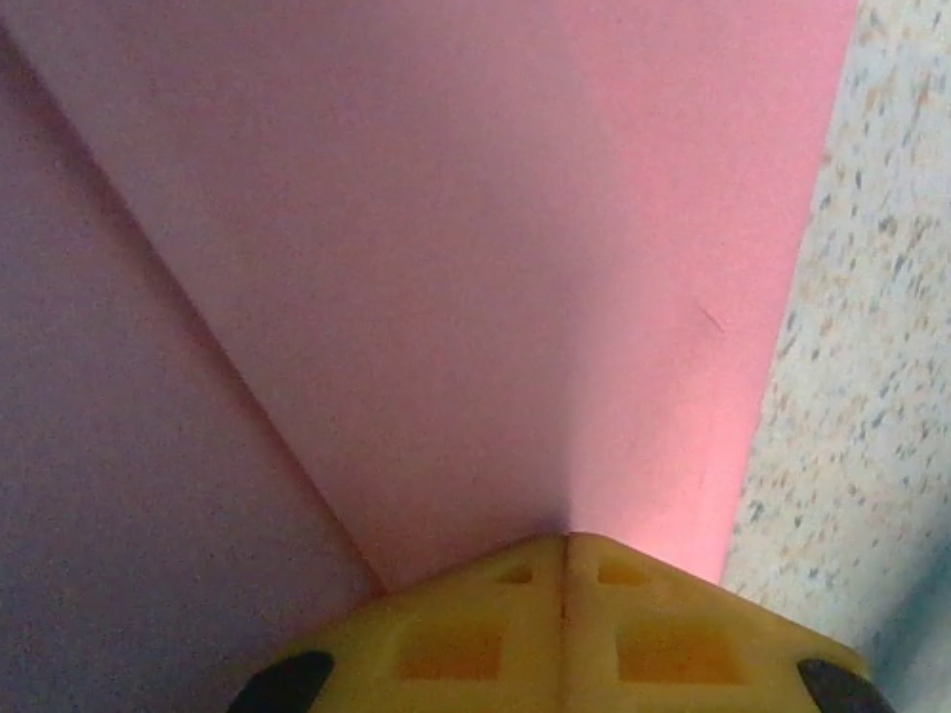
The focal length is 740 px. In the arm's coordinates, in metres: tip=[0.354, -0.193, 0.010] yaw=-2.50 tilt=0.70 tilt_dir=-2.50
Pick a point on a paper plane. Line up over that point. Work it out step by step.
Paper plane: pixel (515, 195)
Going straight down, the gripper lands at: (554, 574)
Offset right in the image: about -0.005 m
Offset up in the image: about 0.051 m
Image right, in the arm's axes = (cos(yaw), sin(yaw)) = (cos(-2.50), sin(-2.50)) = (-0.801, -0.598)
Image up, in the arm's axes = (-sin(yaw), cos(yaw)) = (0.598, -0.801)
Move = offset right * image right + offset up * image up = -0.005 * (-0.801, -0.598) + 0.051 * (0.598, -0.801) = (0.035, -0.038) m
Target = tip + move = (0.354, -0.193) + (0.035, -0.038) = (0.389, -0.231) m
Length of the move = sqrt(0.035^2 + (-0.038)^2) = 0.052 m
Already lined up (within 0.02 m)? 0.052 >= 0.02, so no
